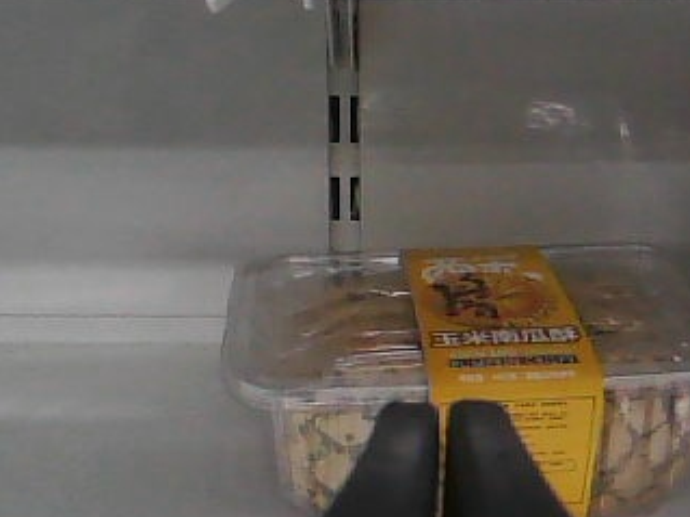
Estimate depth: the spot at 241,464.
0.557m from the camera.
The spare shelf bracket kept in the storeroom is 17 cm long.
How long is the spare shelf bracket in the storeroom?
17 cm
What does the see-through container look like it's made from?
Clear plastic
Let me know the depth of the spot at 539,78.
Depth: 0.607m.
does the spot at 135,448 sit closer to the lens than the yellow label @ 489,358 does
No.
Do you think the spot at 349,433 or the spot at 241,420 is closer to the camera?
the spot at 349,433
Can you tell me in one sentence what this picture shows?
A dark two-fingered gripper is in front of a clear packaged food container with a yellow paper band, sitting on a pale shelf.
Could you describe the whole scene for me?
A clear lidded container filled with light brown and cream-coloured pieces sits on a pale shelf, wrapped with a yellow band whose printing appears upside down. Two dark gripper fingers reach in from the bottom of the view. Behind the container is a plain grey back panel with a slotted metal upright, and the left side of the shelf is empty.
